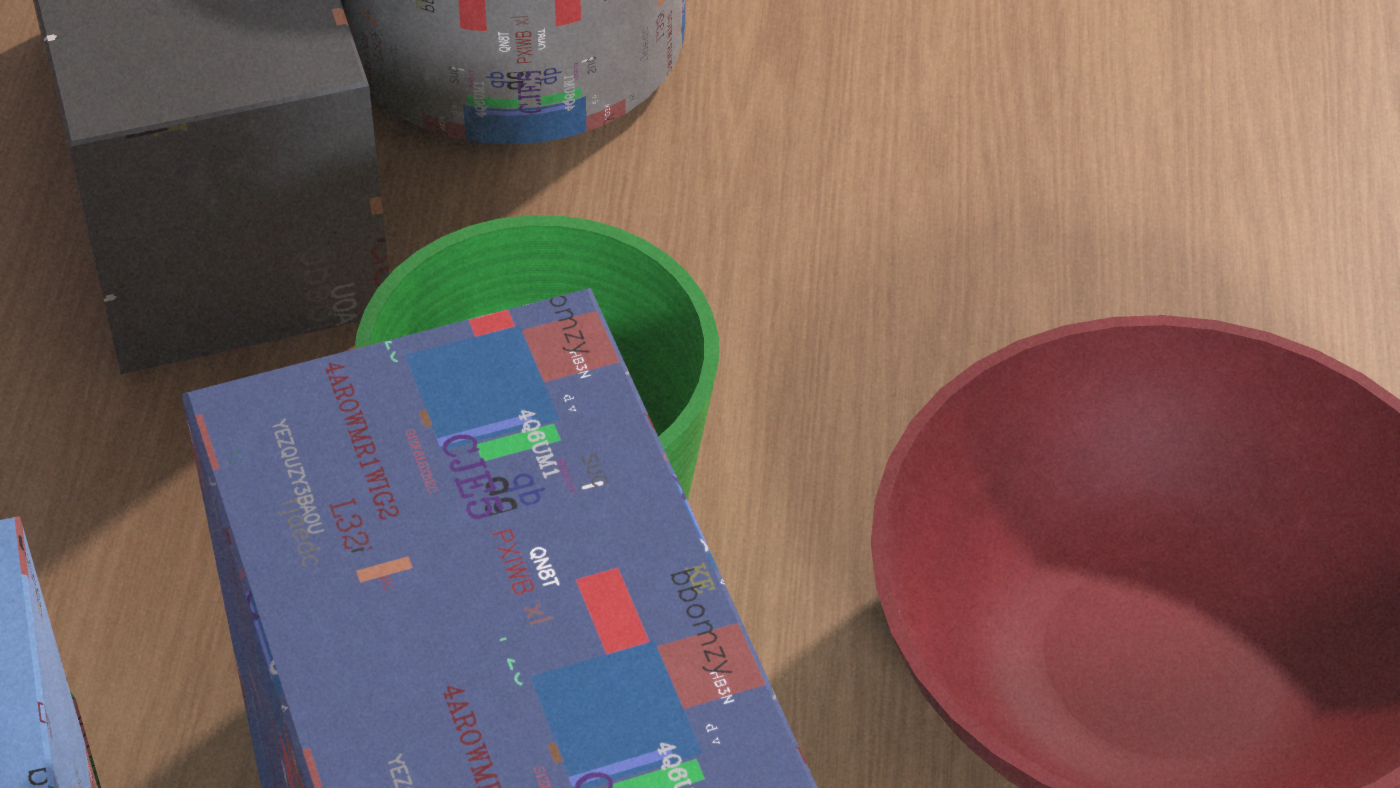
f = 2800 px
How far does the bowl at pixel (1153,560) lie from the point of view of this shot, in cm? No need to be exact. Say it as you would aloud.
Sixty-three centimetres.
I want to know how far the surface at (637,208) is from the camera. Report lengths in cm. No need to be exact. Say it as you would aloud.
Seventy centimetres.
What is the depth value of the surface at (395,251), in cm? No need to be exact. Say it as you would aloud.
Sixty-nine centimetres.
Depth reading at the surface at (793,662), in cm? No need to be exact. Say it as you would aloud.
Sixty-one centimetres.
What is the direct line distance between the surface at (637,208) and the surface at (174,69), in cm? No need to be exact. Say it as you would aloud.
Thirteen centimetres.
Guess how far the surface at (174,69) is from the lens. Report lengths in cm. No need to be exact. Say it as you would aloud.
Sixty-two centimetres.
